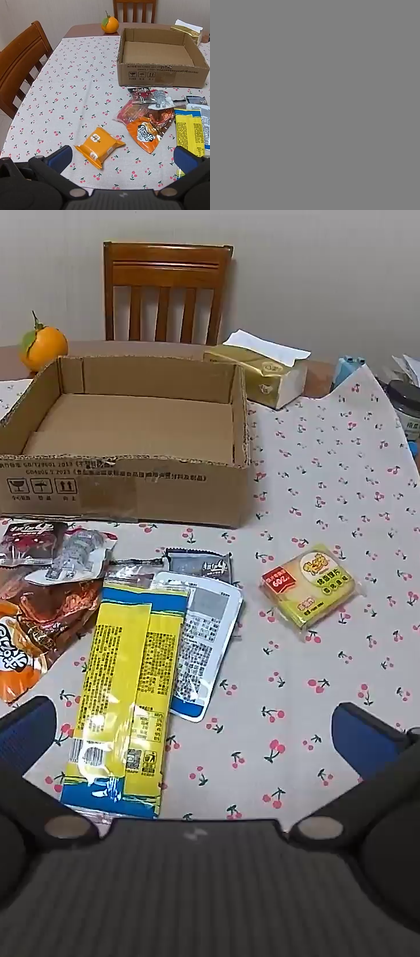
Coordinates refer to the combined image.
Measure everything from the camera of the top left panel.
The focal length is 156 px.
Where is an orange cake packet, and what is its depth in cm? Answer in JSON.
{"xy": [99, 149], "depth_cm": 29.1}
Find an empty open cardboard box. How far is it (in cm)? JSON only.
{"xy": [161, 74], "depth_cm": 39.2}
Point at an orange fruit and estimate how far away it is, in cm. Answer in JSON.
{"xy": [110, 24], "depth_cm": 60.5}
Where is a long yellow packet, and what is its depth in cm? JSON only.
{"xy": [189, 134], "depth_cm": 31.4}
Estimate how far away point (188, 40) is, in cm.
50.7
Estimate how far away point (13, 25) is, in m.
1.25
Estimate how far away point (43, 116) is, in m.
0.38
